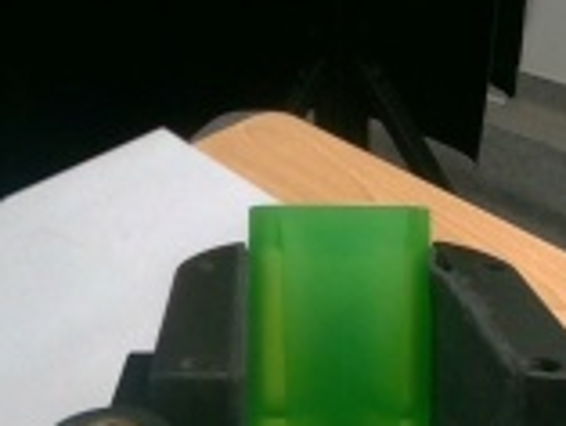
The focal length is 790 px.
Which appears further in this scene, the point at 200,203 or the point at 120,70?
the point at 120,70

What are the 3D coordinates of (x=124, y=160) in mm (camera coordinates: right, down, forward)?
(-105, -34, 522)

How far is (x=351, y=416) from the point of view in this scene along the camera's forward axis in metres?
0.08

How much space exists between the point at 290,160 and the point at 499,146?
1323 mm

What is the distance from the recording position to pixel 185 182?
1.625ft

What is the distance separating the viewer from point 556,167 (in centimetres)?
168.4

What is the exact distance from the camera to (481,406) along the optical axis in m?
0.07

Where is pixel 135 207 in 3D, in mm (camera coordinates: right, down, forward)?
(-90, -3, 476)

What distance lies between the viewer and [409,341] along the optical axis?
0.277ft

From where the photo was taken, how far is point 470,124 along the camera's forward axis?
1.44 meters

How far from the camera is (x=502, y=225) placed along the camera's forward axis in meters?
0.47

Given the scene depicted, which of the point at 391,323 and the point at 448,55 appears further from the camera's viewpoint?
the point at 448,55

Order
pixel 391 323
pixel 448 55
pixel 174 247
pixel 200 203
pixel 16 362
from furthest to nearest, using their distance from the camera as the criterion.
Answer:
pixel 448 55, pixel 200 203, pixel 174 247, pixel 16 362, pixel 391 323

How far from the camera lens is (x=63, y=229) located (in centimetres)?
46.2

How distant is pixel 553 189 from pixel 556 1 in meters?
0.40

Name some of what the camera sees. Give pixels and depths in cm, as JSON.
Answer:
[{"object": "green cap", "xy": [337, 359], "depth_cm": 8.3}]

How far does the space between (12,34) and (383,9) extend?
2.311ft

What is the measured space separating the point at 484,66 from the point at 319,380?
1.36 metres
